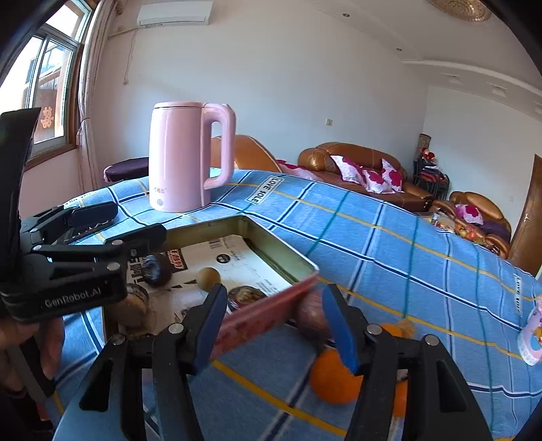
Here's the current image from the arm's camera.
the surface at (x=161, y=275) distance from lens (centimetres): 20.5
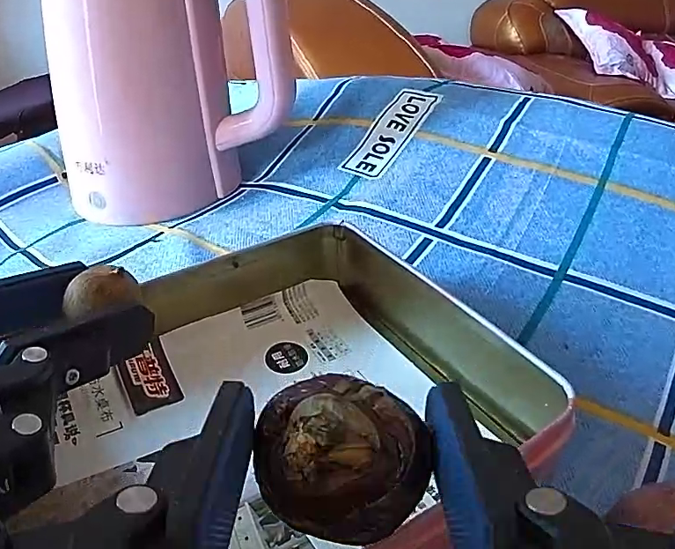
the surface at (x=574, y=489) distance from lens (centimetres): 17.4
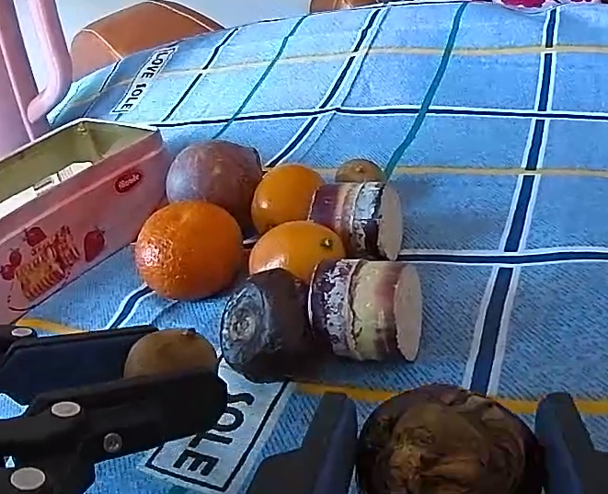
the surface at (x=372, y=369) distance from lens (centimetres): 18.2
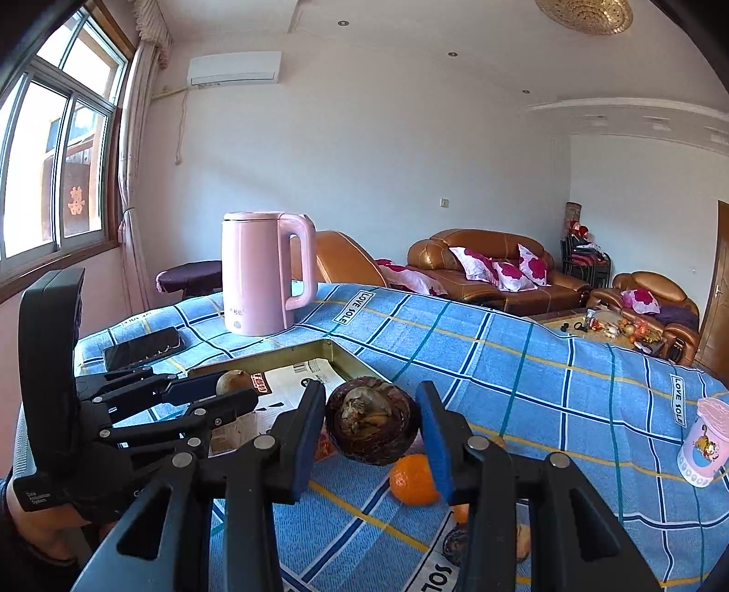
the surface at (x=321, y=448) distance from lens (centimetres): 22.5
